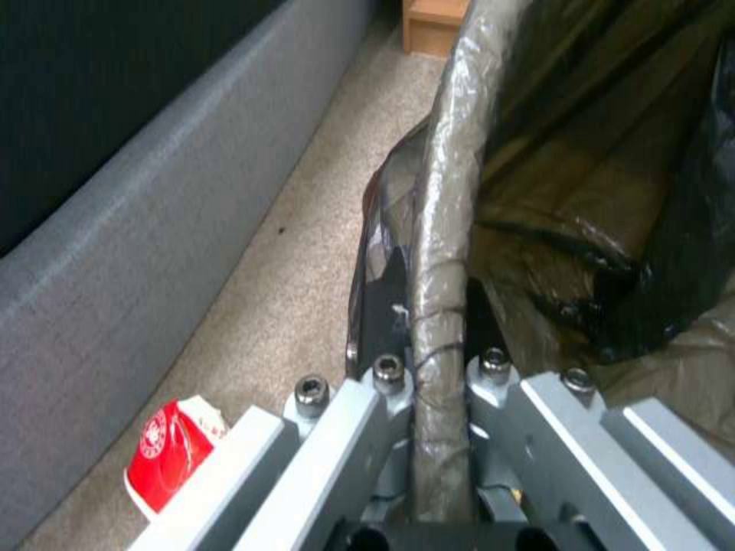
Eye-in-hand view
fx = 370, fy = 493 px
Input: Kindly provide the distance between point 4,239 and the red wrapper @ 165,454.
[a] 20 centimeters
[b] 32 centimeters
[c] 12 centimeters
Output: [a] 20 centimeters
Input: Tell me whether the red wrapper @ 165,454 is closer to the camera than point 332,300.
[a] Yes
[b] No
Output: [a] Yes
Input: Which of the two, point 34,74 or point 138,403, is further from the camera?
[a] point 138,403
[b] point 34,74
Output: [a] point 138,403
